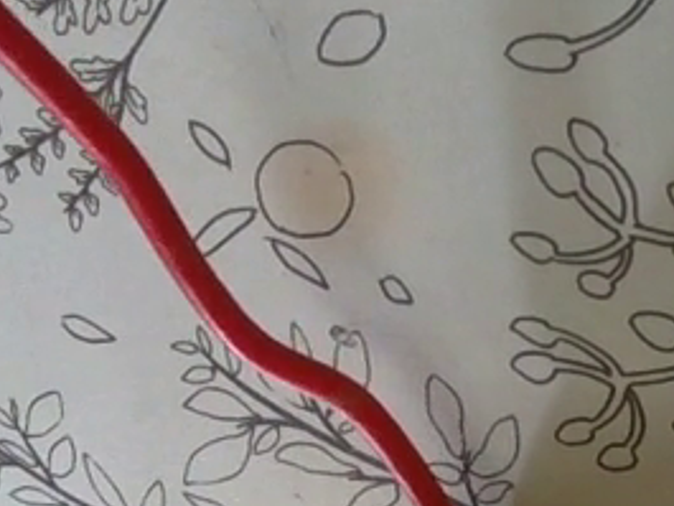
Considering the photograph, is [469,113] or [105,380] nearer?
[469,113]

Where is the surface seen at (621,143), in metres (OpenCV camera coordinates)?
(0.023, -0.009, 0.076)

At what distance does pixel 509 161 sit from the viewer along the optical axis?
8.0 cm

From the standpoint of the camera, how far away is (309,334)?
0.09 metres

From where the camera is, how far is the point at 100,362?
0.10 m

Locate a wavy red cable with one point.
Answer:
[118,151]

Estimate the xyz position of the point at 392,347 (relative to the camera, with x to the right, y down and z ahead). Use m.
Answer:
(0.005, 0.008, 0.089)

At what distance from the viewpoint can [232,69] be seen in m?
0.09

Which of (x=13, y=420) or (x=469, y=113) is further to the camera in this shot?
(x=13, y=420)

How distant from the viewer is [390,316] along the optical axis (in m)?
0.09

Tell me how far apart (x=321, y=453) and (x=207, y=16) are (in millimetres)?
41

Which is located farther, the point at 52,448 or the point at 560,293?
the point at 52,448

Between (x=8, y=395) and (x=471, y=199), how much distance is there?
54 mm

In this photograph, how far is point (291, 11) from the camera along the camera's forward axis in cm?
8.4

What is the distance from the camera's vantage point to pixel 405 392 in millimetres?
89

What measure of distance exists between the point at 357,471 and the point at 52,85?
43 mm

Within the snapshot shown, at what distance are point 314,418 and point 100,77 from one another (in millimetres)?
36

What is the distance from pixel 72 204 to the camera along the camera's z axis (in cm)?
9.7
